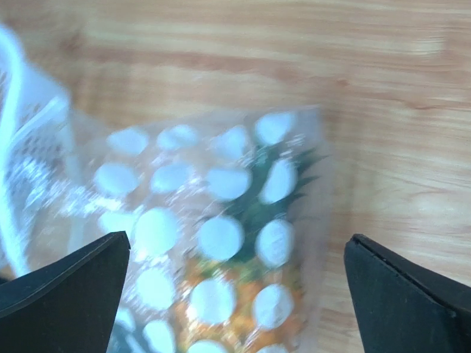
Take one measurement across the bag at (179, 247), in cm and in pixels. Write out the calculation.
Actual size ≈ 26.7 cm
Edge pixels: (2, 234), (324, 259)
Size in the image = sqrt((324 - 2)^2 + (259 - 234)^2) = 323 px
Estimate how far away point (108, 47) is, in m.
0.382
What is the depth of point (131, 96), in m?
0.378
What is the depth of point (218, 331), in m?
0.230
